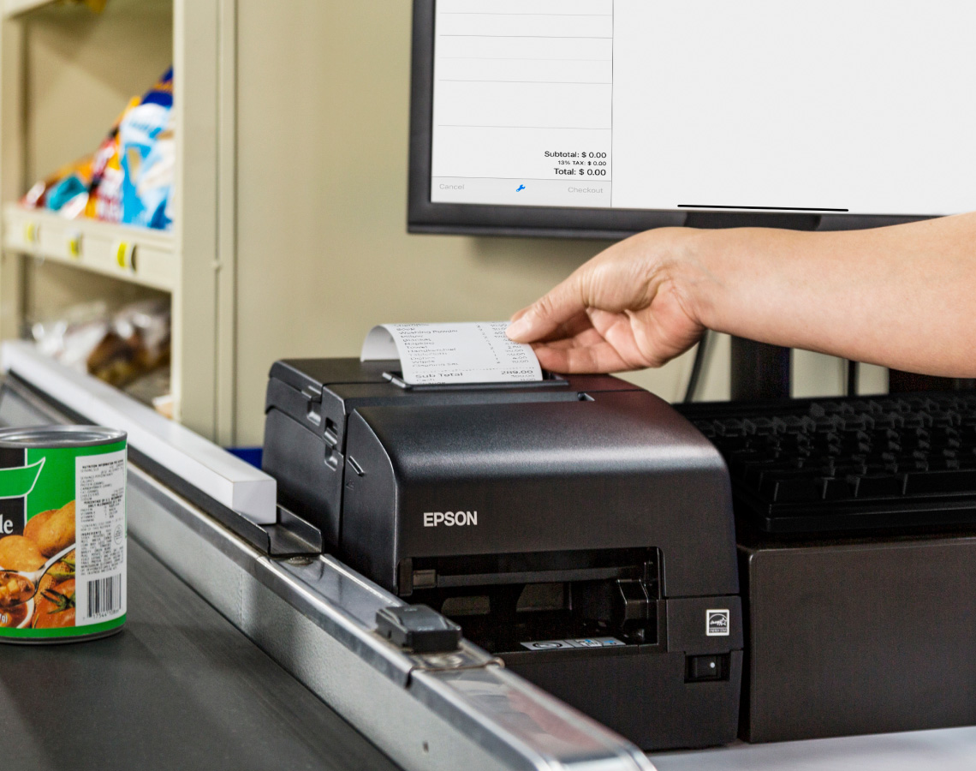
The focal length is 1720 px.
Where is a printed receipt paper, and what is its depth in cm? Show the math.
Position in the image: (453, 353)
Opposite edges: (363, 343), (537, 361)
Apparent size = √((537 - 363)² + (361 - 343)²) = 175 px
Real size ≈ 9.5 cm
Distance from the camera = focal length × real size / apparent size = 1720 × 9.5 / 175 = 93.4 cm
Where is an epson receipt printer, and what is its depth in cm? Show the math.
Position in the image: (533, 530)
Opposite edges: (271, 379), (740, 648)
Apparent size = √((740 - 271)² + (648 - 379)²) = 541 px
Real size ≈ 26.4 cm
Distance from the camera = focal length × real size / apparent size = 1720 × 26.4 / 541 = 83.9 cm
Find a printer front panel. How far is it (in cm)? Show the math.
Position in the image: (541, 485)
Opposite edges: (348, 473), (729, 499)
Apparent size = √((729 - 348)² + (499 - 473)²) = 382 px
Real size ≈ 18.5 cm
Distance from the camera = focal length × real size / apparent size = 1720 × 18.5 / 382 = 83.3 cm
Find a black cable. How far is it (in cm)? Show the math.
Position in the image: (697, 368)
Opposite edges: (686, 403), (706, 329)
Apparent size = √((706 - 686)² + (403 - 329)²) = 77 px
Real size ≈ 5.4 cm
Distance from the camera = focal length × real size / apparent size = 1720 × 5.4 / 77 = 120.6 cm
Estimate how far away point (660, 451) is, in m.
0.845
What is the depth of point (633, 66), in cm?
103.8
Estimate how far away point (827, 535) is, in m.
0.867
